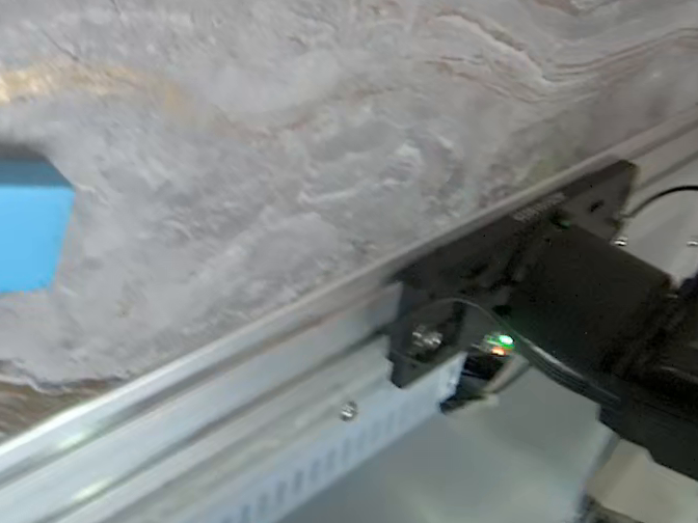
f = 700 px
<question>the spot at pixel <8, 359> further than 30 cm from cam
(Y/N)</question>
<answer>N</answer>
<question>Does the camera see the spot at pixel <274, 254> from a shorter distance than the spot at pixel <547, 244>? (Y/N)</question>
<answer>Y</answer>
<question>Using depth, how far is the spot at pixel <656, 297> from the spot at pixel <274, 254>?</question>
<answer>Close to 20.2 cm.</answer>
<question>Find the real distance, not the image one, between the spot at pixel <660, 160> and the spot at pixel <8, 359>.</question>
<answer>Just about 43.9 cm.</answer>
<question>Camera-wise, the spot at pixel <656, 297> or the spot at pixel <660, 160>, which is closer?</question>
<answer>I'd say the spot at pixel <656, 297>.</answer>
